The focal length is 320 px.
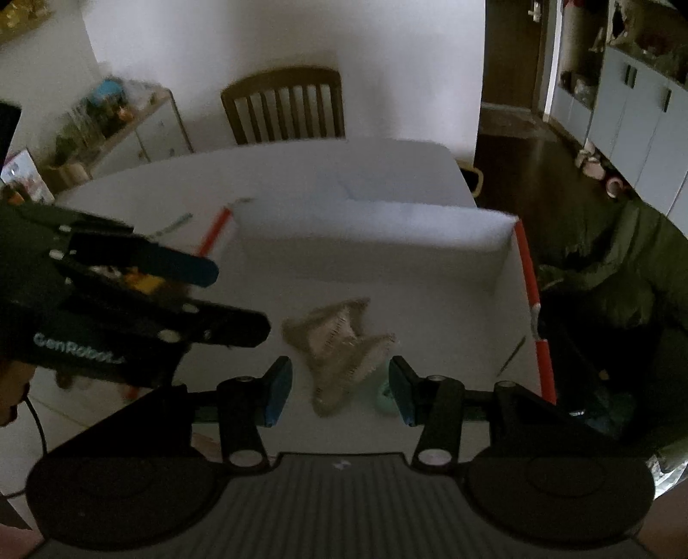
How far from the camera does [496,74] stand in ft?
6.43

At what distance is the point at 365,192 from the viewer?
45.8 cm

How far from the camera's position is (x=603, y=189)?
5.128ft

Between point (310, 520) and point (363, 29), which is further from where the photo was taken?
point (363, 29)

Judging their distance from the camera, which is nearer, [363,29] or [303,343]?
[303,343]

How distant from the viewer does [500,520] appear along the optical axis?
36mm

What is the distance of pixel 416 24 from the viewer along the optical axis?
31.65 inches

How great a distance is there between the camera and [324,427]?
256mm

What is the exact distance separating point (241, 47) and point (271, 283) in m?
1.09

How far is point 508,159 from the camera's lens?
180.5 centimetres

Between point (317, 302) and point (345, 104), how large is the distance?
1044 millimetres

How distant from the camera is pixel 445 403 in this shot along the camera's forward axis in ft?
0.26

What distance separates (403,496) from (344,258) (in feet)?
0.96

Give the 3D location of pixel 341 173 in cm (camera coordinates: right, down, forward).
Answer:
(-0.3, -18.4, 49.6)

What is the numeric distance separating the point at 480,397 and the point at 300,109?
3.952 ft

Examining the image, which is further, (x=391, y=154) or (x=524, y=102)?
(x=524, y=102)

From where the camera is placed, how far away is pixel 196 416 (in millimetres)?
76

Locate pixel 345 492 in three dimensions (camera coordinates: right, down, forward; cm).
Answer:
(0.0, 3.5, 4.7)

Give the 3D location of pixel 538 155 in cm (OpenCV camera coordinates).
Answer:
(137.8, -93.7, 183.0)

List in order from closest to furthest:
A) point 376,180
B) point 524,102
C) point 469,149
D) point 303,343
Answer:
point 303,343
point 376,180
point 469,149
point 524,102

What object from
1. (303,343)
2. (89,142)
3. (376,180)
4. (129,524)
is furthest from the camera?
(89,142)

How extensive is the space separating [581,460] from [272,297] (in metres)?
0.33

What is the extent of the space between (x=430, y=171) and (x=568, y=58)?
231.6cm
